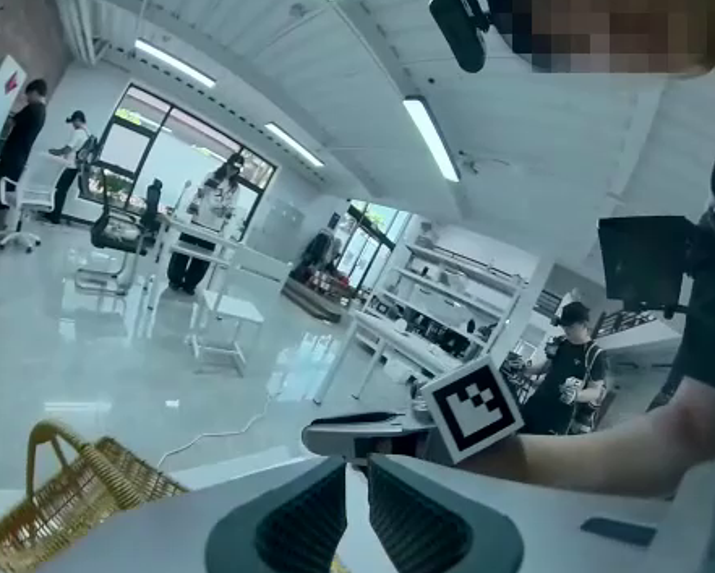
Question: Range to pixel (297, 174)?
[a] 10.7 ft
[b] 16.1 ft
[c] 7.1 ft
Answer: [b]

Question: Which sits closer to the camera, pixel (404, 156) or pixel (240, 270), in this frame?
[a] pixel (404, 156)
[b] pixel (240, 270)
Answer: [b]

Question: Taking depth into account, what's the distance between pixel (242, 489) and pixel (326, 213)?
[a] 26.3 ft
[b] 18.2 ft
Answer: [b]

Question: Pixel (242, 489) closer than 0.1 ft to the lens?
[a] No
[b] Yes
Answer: [a]

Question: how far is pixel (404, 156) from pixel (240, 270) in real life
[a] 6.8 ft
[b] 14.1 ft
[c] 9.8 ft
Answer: [c]

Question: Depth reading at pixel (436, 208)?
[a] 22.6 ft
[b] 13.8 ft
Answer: [b]

